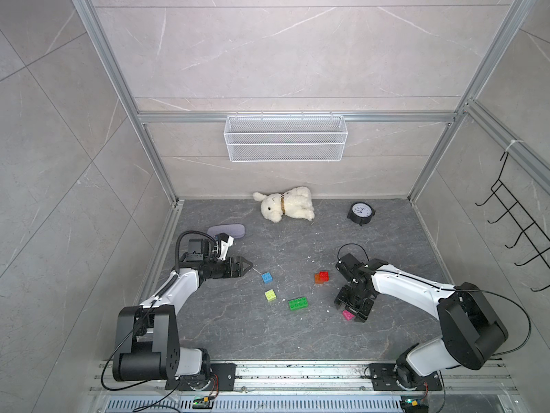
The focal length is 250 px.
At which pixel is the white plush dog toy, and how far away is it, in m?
(296, 201), 1.077 m
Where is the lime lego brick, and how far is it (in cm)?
(270, 295), 90.1 cm
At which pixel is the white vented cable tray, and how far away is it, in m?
(117, 403), 0.717 m
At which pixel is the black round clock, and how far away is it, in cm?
(360, 213), 113.6 cm
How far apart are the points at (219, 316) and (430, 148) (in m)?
1.075
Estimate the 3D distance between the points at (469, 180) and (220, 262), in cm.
93.0
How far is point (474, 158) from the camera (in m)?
0.875
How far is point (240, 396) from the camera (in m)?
0.724
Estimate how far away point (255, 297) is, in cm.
91.4
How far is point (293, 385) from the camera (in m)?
0.743
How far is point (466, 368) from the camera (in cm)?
45.7
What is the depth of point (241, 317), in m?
0.869
